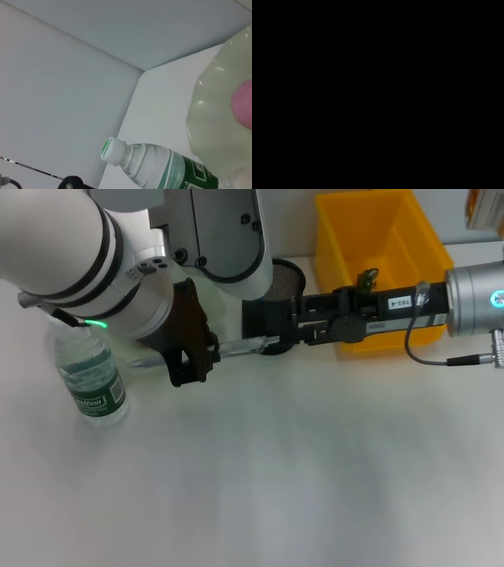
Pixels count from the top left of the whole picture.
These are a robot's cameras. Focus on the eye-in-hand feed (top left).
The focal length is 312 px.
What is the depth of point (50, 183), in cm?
80.6
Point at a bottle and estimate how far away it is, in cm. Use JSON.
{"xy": [163, 174], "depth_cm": 38.0}
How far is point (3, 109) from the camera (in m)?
0.773
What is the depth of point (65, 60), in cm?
82.1
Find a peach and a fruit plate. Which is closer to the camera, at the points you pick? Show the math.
Peach: at (250, 103), depth: about 37.4 cm
Fruit plate: at (212, 118), depth: about 46.2 cm
Comparison: 37.4 < 46.2
Closer to the camera: peach
